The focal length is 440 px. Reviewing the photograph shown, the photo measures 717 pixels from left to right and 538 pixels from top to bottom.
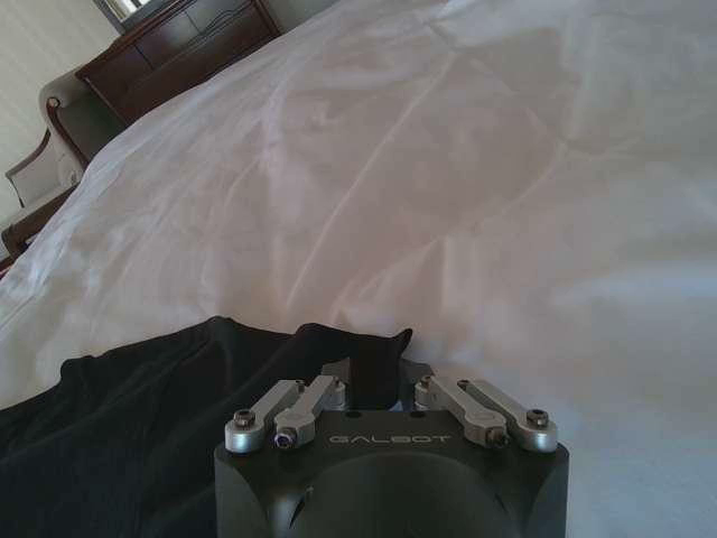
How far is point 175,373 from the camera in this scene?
1.041ft

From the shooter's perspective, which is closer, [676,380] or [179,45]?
[676,380]

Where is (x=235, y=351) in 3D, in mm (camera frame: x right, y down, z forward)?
(-78, 52, 291)

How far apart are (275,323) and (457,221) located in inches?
5.73

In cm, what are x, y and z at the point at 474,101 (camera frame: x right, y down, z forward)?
(10.6, -15.1, 38.6)

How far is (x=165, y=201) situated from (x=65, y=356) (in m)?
0.26

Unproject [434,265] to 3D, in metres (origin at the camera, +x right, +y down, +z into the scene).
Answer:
(0.045, -0.004, 0.246)

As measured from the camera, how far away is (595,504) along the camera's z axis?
143mm

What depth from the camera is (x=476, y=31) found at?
19.21 inches

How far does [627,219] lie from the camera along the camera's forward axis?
0.19 metres

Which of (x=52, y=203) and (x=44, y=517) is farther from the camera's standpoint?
(x=52, y=203)

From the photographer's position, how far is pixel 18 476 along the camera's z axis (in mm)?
310

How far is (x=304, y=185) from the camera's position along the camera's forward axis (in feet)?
1.42

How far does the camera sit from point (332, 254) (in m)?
0.34

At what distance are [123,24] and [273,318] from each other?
3.31 meters

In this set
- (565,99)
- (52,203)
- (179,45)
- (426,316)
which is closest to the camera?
(426,316)

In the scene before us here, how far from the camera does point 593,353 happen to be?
0.17m

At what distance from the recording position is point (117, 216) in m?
0.69

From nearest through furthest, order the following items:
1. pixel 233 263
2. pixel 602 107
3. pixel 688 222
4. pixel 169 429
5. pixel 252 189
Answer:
pixel 688 222, pixel 169 429, pixel 602 107, pixel 233 263, pixel 252 189

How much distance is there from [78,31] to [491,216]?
355.7 centimetres

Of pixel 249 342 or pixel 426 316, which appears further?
pixel 249 342

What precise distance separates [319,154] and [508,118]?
19.4 cm

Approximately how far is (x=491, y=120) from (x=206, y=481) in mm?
326
